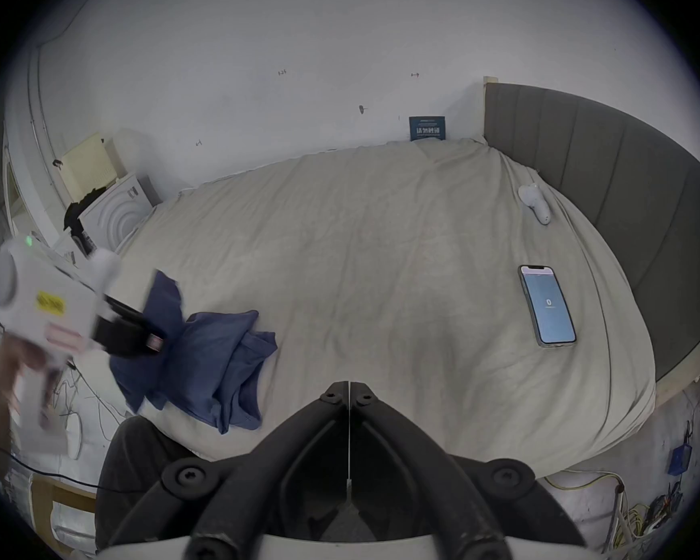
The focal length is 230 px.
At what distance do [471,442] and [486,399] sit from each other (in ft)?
0.168

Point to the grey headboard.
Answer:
(629, 229)

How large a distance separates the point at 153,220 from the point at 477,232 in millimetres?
1444

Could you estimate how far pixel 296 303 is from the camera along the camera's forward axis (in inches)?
13.95

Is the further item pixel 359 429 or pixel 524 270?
pixel 524 270

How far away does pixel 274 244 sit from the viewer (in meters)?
0.474

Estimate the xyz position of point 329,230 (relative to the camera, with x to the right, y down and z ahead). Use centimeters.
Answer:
(-4.3, -10.3, 47.0)

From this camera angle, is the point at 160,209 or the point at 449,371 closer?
the point at 449,371

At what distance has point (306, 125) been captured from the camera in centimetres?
97.7

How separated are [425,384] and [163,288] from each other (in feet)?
1.198

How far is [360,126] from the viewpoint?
968mm

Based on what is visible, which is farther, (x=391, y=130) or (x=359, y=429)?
(x=391, y=130)

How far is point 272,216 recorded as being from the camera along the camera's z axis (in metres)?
0.570

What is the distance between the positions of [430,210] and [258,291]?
379 mm

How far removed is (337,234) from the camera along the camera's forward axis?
1.494ft

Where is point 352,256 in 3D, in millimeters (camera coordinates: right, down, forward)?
(4, -41, 403)

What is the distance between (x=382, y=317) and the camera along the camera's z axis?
1.022 ft

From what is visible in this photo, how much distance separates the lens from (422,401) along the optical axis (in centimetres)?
22.5

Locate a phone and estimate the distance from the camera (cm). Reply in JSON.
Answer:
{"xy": [547, 308], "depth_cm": 25.2}

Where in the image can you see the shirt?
(213, 355)
